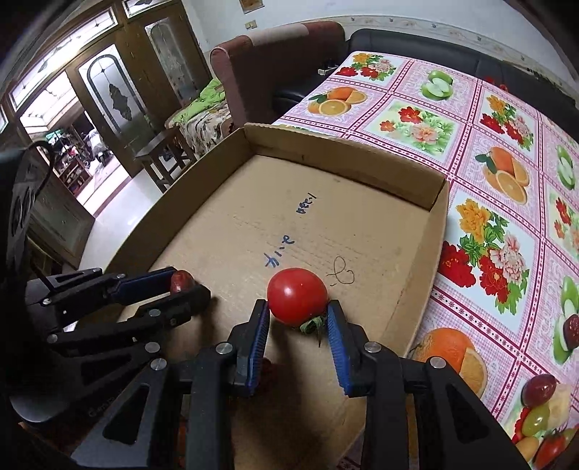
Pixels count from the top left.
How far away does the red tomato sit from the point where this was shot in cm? The range from the camera to the red tomato is 10.7cm.
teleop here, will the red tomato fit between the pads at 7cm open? yep
